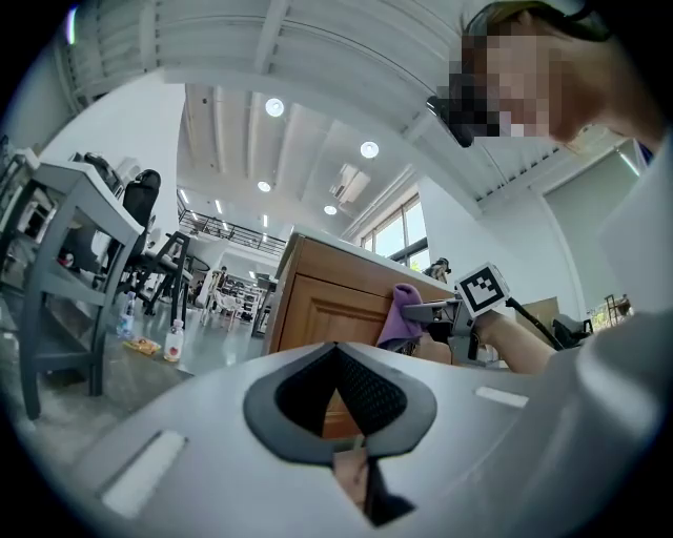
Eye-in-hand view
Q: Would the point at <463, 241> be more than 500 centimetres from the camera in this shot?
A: no
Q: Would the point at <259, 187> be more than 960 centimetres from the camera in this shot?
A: no
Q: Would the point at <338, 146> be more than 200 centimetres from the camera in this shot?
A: yes
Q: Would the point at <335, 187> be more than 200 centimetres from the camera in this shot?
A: yes
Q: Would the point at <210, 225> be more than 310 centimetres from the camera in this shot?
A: yes
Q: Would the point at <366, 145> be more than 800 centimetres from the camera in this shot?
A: no
